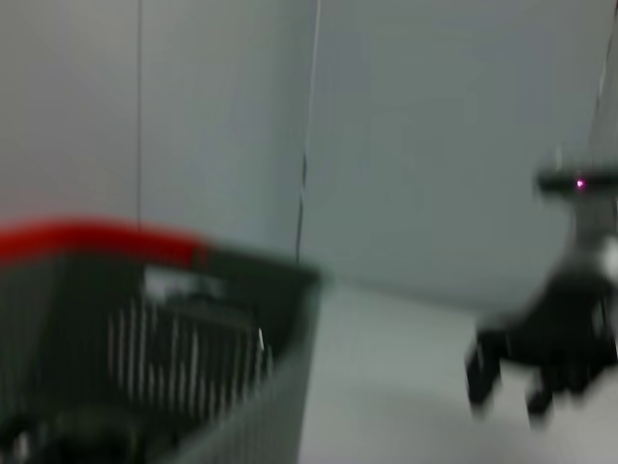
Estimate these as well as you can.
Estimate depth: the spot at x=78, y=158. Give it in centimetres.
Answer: It's 61.1 centimetres away.
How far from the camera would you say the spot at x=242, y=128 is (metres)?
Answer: The camera is 0.760 metres from the spot at x=242, y=128.
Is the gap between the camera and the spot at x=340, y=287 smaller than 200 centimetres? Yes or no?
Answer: Yes.
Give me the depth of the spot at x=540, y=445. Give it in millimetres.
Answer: Somewhere near 636 millimetres.
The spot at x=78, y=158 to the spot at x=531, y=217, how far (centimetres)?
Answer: Roughly 59.6 centimetres.
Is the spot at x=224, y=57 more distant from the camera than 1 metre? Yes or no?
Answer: No.
